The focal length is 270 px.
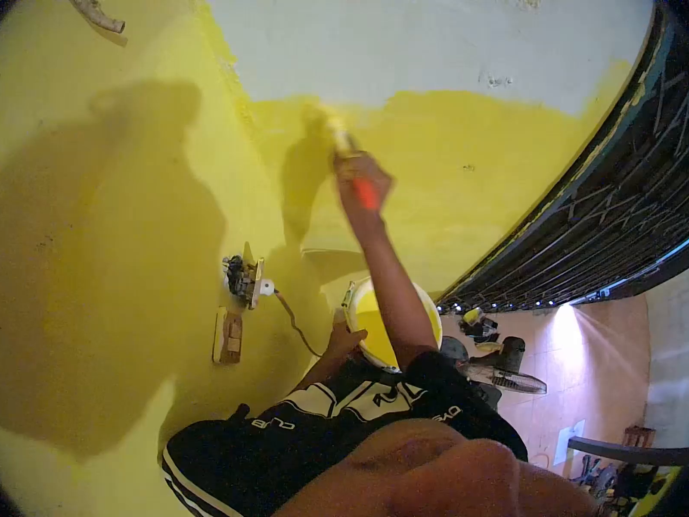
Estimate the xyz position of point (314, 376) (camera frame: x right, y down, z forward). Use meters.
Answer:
(-0.059, 0.241, 0.498)

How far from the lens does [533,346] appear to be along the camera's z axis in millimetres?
1680

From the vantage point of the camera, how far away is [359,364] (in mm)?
563

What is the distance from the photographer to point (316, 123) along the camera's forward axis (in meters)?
0.36

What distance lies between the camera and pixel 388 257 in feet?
1.29

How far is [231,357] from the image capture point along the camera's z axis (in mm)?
345

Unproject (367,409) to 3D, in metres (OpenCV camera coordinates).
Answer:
(0.035, 0.220, 0.342)

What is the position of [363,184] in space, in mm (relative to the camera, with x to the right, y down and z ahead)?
(25, -97, 341)

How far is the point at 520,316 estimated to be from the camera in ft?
5.74

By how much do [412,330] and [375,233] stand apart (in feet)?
0.53

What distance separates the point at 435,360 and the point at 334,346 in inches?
9.57

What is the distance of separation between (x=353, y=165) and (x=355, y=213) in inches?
2.75

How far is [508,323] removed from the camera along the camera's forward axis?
1731mm

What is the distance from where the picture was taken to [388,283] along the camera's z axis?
39.7 centimetres

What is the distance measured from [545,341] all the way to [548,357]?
0.471 ft

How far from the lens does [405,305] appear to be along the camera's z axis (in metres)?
0.40
